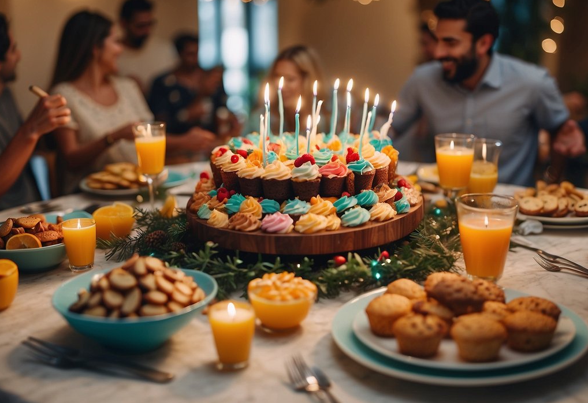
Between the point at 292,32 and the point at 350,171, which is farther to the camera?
the point at 292,32

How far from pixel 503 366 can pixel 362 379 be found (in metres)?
0.29

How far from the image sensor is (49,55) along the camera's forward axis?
5.61m

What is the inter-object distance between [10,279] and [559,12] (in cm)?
908

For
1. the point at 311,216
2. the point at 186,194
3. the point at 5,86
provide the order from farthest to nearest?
the point at 5,86
the point at 186,194
the point at 311,216

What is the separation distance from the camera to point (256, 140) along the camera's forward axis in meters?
2.40

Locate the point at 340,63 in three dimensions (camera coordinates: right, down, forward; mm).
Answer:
(651, -1927, 8405)

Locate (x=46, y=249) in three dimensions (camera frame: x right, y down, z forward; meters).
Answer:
(-0.75, 0.15, 1.83)

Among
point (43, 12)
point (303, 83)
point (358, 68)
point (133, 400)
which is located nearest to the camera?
point (133, 400)

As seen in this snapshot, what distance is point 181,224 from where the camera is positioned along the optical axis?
2107mm

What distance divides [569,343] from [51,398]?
1.10 m

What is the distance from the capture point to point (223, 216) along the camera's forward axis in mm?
1869

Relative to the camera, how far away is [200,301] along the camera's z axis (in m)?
1.38

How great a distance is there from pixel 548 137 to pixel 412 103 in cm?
127

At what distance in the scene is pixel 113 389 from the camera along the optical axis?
4.03ft

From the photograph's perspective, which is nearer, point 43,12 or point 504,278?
point 504,278

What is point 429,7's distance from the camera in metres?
7.38

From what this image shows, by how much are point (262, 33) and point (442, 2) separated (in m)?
5.34

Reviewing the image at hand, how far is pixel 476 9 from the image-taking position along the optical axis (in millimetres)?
3577

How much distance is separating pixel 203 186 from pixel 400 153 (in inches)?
103

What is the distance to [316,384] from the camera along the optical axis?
121 cm

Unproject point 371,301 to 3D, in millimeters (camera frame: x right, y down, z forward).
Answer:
(185, 237, 1421)

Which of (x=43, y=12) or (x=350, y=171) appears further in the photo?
(x=43, y=12)
